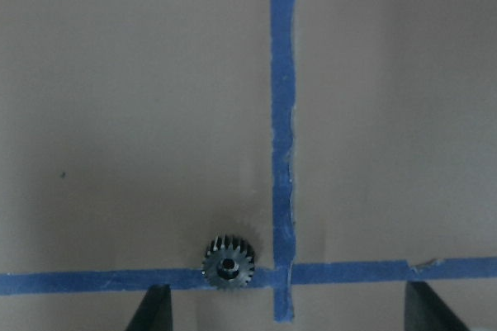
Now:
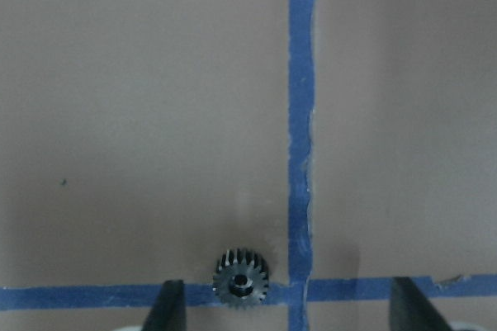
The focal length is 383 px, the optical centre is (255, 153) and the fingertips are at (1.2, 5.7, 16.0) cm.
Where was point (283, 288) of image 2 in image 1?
[269, 272]
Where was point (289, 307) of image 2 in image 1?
[274, 290]
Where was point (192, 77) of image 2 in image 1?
[181, 76]
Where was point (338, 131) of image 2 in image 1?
[318, 126]
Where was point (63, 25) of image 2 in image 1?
[60, 30]
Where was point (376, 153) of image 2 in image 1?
[353, 145]
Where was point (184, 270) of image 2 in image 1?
[176, 256]
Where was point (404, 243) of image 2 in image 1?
[381, 229]
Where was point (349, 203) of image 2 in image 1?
[329, 192]
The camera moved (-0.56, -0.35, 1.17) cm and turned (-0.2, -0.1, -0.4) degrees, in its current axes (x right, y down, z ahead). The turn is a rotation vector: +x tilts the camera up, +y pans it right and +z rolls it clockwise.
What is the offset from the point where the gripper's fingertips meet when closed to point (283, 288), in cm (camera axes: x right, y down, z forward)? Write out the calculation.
In image 1: (269, 272)
Lens distortion: small
Without the rotation = (269, 272) rotated by (0.2, 0.1, 0.4) degrees = (269, 271)
Disparity in y = 271 - 288 = -17 px
Pixels from centre = 271 - 153 = 118 px
Depth = (focal length * move down - pixels from centre * move ahead) / disparity = (383 * (-0.35) - 118 * 1.17) / (-17) = (-134.05 - 138.06) / (-17) = -272.11 / (-17) = 16.0 cm
Right of the camera = (x - centre x) * depth / focal length = (283 - 255) * 16.0 / 383 = 1.2 cm
Down from the camera = (y - centre y) * depth / focal length = (288 - 153) * 16.0 / 383 = 5.6 cm
From the fingertips = (right, down, depth) - fingertips = (1.2, 5.6, 16.0) - (1.2, 5.7, 16.0) = (0.0, -0.1, 0.0) cm
Between the fingers? yes
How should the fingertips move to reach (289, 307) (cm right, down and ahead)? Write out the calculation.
In image 1: (274, 290)
Lens distortion: small
Without the rotation = (274, 290) rotated by (0.2, 0.1, 0.4) degrees = (274, 289)
Disparity in y = 289 - 307 = -18 px
Pixels from centre = 289 - 153 = 136 px
Depth = (focal length * move down - pixels from centre * move ahead) / disparity = (383 * (-0.35) - 136 * 1.17) / (-18) = (-134.05 - 159.12) / (-18) = -293.17 / (-18) = 16.3 cm
Right of the camera = (x - centre x) * depth / focal length = (289 - 255) * 16.3 / 383 = 1.4 cm
Down from the camera = (y - centre y) * depth / focal length = (307 - 153) * 16.3 / 383 = 6.6 cm
From the fingertips = (right, down, depth) - fingertips = (1.4, 6.6, 16.3) - (1.2, 5.7, 16.0) = (0.2, 0.9, 0.3) cm
Between the fingers? yes
